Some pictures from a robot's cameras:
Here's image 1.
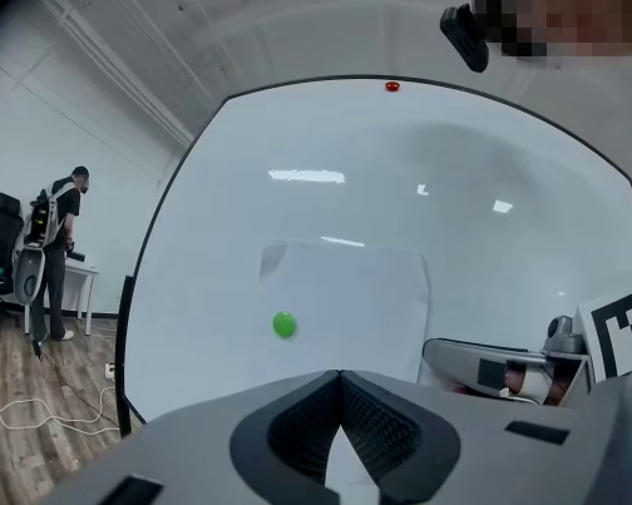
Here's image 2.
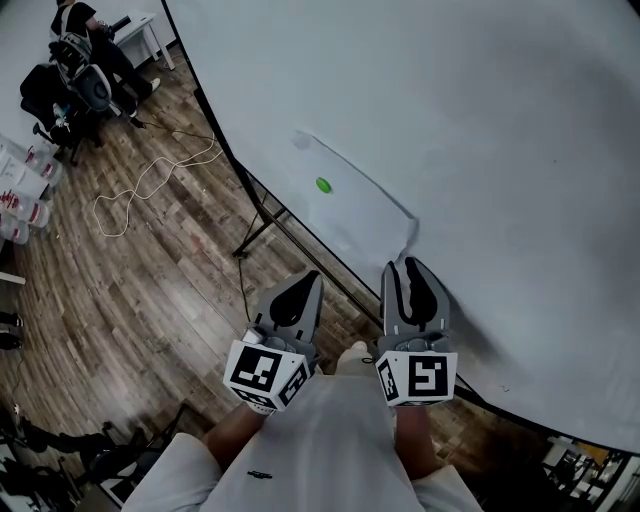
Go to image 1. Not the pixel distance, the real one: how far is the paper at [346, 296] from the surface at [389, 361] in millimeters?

roughly 88 millimeters

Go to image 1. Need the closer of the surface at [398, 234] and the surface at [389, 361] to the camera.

the surface at [389, 361]

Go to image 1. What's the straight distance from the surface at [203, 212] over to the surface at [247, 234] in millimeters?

roughly 130 millimeters

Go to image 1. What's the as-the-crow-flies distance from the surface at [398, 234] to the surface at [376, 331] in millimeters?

roughly 117 millimeters

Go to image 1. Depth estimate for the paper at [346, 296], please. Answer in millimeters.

roughly 211 millimeters

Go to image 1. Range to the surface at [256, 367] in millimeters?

roughly 217 millimeters

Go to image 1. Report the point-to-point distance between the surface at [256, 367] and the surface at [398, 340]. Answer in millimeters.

roughly 182 millimeters

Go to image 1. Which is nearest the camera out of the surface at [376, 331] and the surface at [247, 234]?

the surface at [376, 331]

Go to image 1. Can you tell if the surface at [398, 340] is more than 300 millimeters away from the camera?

no

